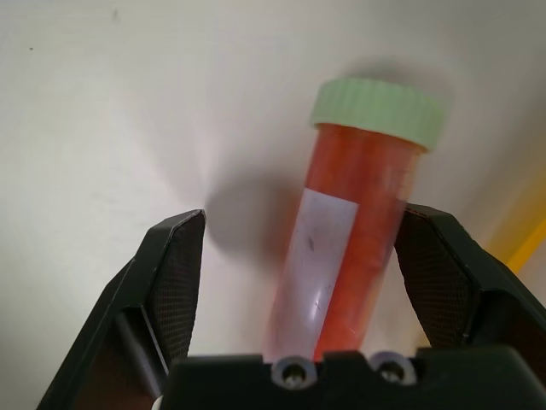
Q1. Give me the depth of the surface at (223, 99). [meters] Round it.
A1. 0.11 meters

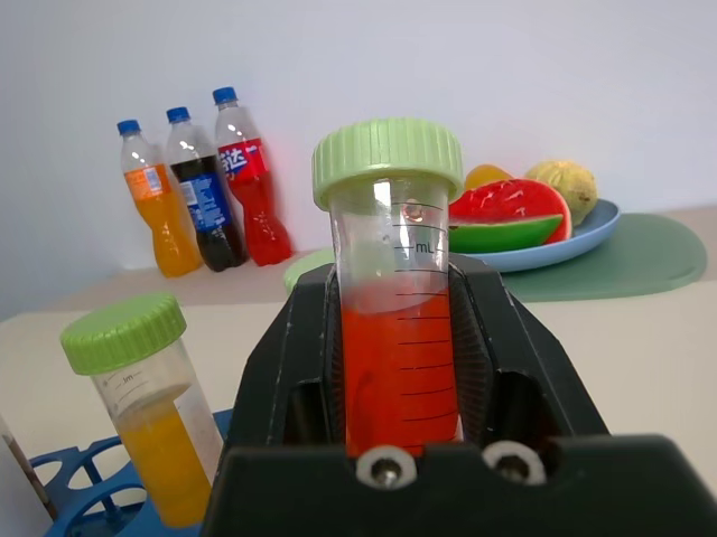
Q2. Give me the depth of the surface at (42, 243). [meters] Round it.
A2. 0.90 meters

